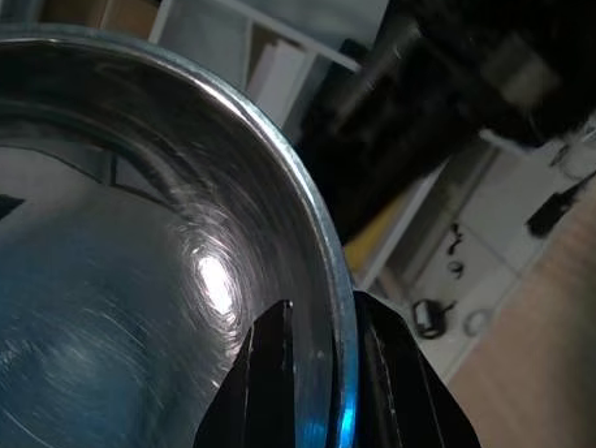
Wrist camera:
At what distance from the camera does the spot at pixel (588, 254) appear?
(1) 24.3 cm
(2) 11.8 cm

1

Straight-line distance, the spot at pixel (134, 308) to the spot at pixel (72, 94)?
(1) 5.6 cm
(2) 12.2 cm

1

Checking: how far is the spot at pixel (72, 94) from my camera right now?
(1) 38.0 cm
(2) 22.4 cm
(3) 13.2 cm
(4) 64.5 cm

3

